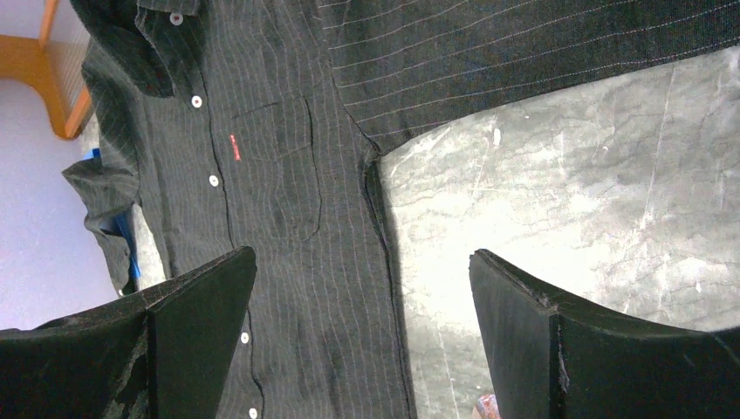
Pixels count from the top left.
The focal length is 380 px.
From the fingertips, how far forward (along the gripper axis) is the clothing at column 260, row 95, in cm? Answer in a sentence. The remaining forward travel before the fingers are even with the clothing at column 260, row 95 is 19.2 centimeters.
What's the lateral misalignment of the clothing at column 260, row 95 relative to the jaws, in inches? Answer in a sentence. In the left-right direction, the clothing at column 260, row 95 is displaced from the claw by 3.6 inches to the left.
